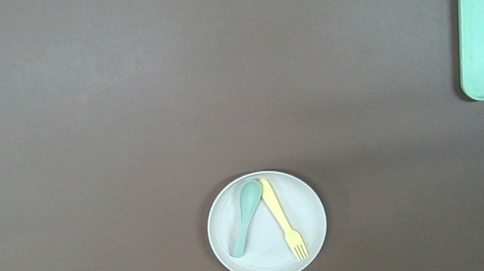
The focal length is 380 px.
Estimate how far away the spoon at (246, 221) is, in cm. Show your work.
Actual size ≈ 13.6 cm
Edge pixels: (242, 255), (252, 180)
Size in pixels = √((252 - 242)² + (255 - 180)²) = 76 px
Depth = focal length · actual size / size in pixels = 380 · 13.6 / 76 = 68.0 cm
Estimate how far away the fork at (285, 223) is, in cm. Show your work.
Actual size ≈ 16.3 cm
Edge pixels: (261, 178), (304, 258)
Size in pixels = √((304 - 261)² + (258 - 178)²) = 91 px
Depth = focal length · actual size / size in pixels = 380 · 16.3 / 91 = 68.1 cm
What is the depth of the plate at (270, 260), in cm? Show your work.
Actual size ≈ 20.1 cm
Edge pixels: (208, 226), (326, 226)
Size in pixels = 326 - 208 = 118 px
Depth = focal length · actual size / size in pixels = 380 · 20.1 / 118 = 64.7 cm
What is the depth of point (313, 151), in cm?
63.8
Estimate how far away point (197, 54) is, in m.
0.606
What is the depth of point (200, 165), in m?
0.647
